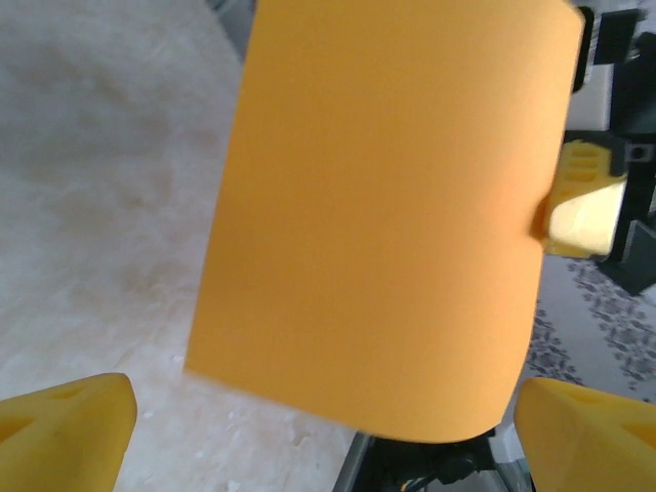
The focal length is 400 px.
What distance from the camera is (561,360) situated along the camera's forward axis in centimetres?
73.2

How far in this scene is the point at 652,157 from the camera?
202mm

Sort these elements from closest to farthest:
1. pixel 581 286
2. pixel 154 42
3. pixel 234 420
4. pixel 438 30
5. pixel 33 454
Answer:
1. pixel 33 454
2. pixel 438 30
3. pixel 234 420
4. pixel 154 42
5. pixel 581 286

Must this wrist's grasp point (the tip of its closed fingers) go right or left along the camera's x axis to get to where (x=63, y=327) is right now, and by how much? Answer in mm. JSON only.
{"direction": "left", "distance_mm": 181}

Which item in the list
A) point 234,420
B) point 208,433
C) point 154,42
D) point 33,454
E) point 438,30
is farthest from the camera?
point 154,42

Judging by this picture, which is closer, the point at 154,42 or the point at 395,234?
the point at 395,234

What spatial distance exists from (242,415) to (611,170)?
0.34 meters

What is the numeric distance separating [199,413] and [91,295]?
0.426ft

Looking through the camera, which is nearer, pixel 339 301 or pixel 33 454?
pixel 33 454

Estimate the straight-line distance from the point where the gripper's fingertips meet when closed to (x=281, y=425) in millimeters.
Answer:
347

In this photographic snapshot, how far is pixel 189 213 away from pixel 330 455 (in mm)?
309

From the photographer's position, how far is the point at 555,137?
0.475 ft

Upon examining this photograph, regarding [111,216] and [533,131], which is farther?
[111,216]

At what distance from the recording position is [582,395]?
82 mm

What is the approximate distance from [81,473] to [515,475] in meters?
0.80

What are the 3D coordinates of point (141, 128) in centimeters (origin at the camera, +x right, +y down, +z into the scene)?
(-19.2, -12.9, 42.9)

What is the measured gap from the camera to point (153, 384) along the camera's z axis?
31.6cm

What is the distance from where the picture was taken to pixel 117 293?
32.4 centimetres

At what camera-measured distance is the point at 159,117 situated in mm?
461

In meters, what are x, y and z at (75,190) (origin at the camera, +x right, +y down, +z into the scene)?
(-0.205, -0.049, 0.333)

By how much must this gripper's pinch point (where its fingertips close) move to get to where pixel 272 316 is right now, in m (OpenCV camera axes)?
(-0.019, -0.010, 0.053)

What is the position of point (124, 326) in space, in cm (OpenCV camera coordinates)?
(-15.5, 6.1, 31.7)

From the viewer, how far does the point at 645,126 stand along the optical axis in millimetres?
245

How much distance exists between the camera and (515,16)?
12.4cm

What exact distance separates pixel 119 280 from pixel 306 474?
0.26m

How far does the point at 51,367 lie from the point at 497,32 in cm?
30.7

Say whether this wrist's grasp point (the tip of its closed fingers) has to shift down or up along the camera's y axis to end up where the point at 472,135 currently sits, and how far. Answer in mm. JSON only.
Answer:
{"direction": "up", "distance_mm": 71}
